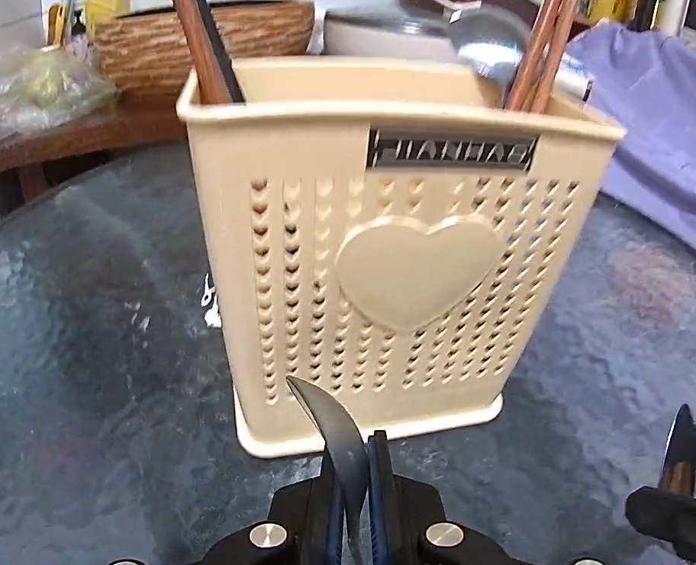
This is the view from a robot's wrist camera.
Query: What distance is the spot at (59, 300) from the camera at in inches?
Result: 11.0 in
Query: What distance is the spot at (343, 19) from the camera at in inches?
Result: 26.1 in
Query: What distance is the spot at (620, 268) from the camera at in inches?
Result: 14.2 in
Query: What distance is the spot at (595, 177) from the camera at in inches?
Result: 5.6 in
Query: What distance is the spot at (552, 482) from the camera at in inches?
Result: 7.7 in
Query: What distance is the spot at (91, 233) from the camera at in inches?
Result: 13.7 in
